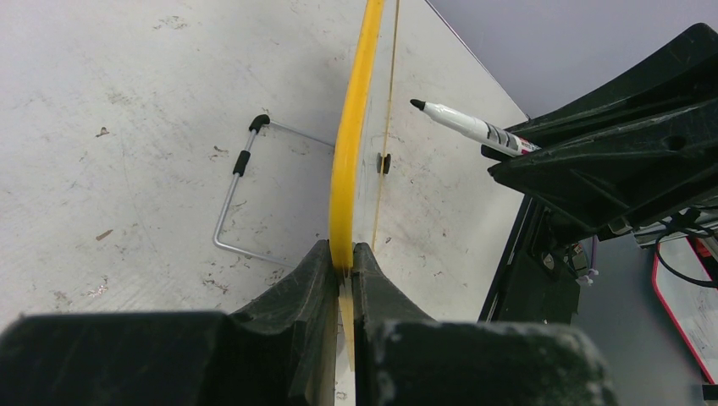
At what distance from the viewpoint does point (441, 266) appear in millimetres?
461

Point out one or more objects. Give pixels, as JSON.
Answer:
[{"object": "bent wire stand", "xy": [241, 164]}]

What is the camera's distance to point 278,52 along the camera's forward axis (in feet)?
1.484

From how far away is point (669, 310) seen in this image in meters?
0.756

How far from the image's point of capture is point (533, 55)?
0.759 m

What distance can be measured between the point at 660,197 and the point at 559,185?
59mm

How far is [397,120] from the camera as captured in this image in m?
0.527

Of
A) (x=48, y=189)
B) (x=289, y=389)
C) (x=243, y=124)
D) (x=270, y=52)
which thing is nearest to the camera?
(x=289, y=389)

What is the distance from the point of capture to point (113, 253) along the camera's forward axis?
0.913ft

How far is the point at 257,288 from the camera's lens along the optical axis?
12.88 inches

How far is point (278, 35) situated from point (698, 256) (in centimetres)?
120.8

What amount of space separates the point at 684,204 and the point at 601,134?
0.215 feet

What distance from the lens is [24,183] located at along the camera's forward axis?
0.265 m

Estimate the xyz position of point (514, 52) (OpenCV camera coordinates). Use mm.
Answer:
(335, -331, 773)

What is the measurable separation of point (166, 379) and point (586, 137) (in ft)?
0.688

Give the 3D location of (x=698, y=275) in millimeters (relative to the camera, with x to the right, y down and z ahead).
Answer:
(875, 174, 929)

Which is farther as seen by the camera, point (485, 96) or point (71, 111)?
point (485, 96)

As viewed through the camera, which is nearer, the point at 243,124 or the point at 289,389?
the point at 289,389
